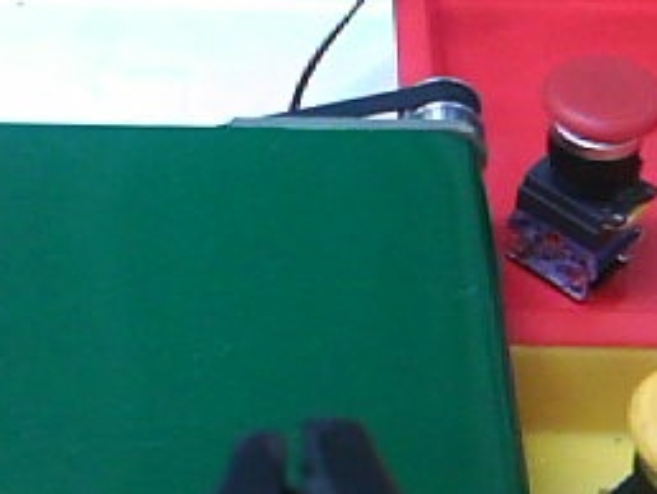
Operator: In the actual world, the spot at pixel (123, 375) is how far from the spot at pixel (108, 474)? Tell me briefly.
Robot: Roughly 2.9 cm.
Operator: From this vantage point, how far off is the spot at pixel (108, 474)? Answer in a sentence.
Robot: Its depth is about 29.7 cm.
Operator: How far away does the spot at pixel (365, 131) sit from the point where this was shot? Answer in a sentence.
Robot: The camera is 38.4 cm from the spot at pixel (365, 131).
